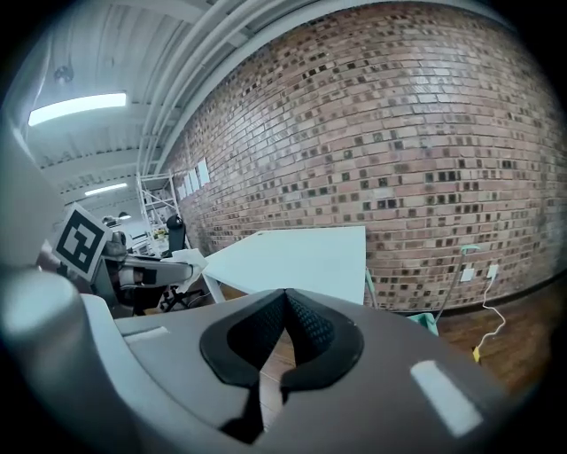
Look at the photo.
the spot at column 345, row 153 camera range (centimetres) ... 65.4
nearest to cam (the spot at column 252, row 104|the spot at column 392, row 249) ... spot at column 392, row 249
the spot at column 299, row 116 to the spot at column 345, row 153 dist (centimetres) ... 38.4
